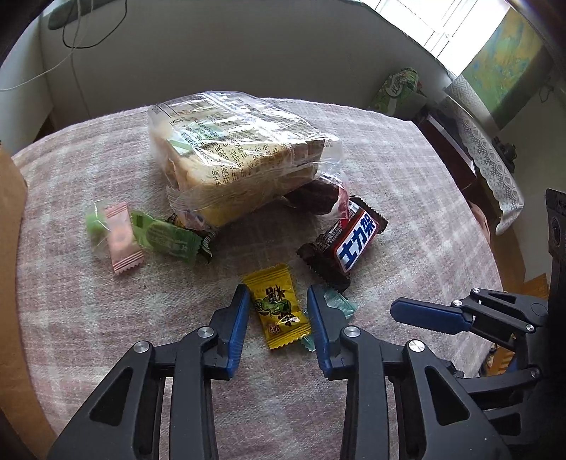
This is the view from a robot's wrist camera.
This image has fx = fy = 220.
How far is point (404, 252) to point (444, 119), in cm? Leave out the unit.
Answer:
108.6
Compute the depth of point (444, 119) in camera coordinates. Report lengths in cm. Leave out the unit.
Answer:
73.8
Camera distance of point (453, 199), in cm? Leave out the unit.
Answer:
26.0
